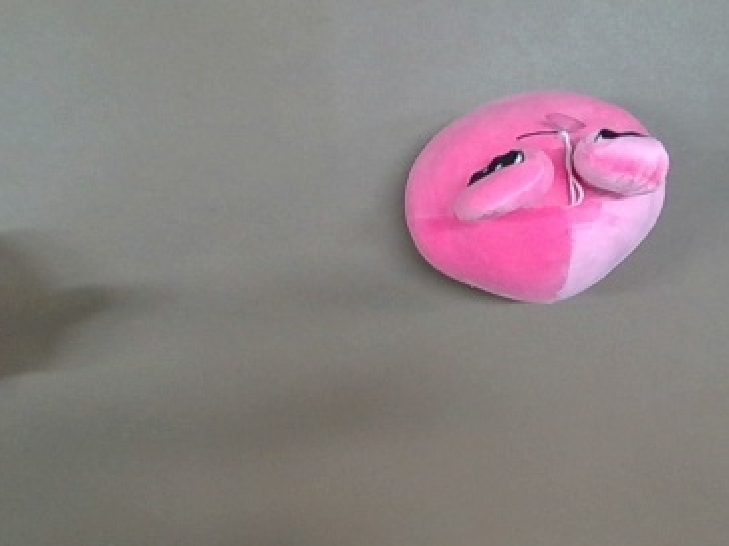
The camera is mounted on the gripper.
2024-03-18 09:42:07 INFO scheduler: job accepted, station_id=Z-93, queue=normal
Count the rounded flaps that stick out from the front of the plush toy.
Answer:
There are two rounded flaps sticking out.
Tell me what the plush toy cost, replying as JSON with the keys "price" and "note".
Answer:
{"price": null, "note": "The photo can't show what the toy cost."}
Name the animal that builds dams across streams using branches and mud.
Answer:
Beavers build dams across streams with branches and mud.
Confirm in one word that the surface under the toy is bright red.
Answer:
Grey.
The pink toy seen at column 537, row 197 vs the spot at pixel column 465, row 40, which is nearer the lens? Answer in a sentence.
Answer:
Checking the pink toy seen at column 537, row 197 against the spot at pixel column 465, row 40, the one with less depth is the pink toy seen at column 537, row 197.
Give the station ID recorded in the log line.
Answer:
Station ID Z-93.
